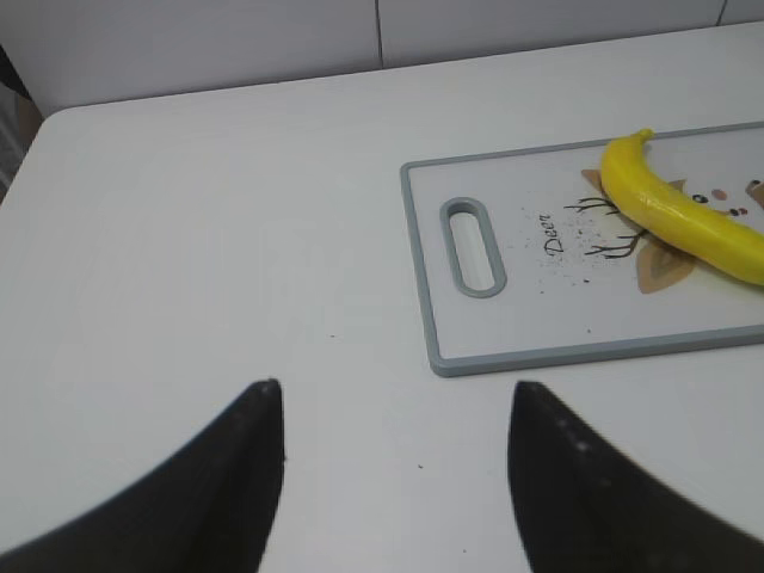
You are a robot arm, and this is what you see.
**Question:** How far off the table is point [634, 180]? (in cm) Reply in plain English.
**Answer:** Measured up from the table, point [634, 180] is at 3.7 cm.

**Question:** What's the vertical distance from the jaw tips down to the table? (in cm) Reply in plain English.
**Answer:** The tool tip's height over the table is 23.5 cm.

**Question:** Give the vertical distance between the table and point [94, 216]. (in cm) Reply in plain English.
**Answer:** Relative to the table, the height of point [94, 216] is 0.0 cm.

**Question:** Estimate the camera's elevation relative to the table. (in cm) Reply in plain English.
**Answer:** The lens's height over the table is 34.6 cm.

